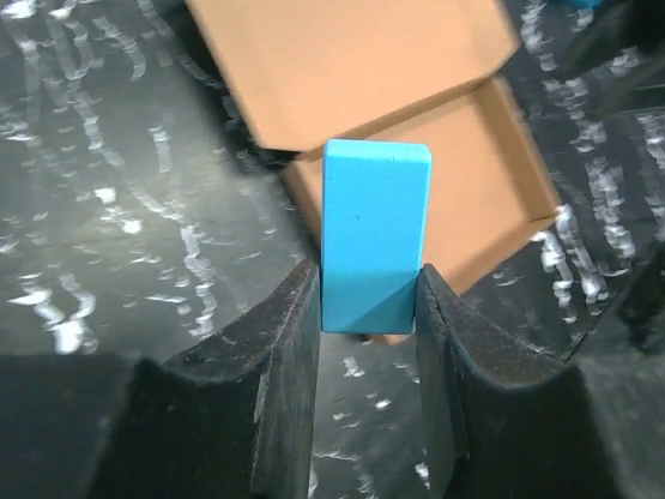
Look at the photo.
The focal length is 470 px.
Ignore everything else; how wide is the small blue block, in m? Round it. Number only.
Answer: 0.03
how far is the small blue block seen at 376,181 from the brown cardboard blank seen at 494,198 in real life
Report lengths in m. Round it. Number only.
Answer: 0.30
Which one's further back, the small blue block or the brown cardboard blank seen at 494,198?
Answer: brown cardboard blank
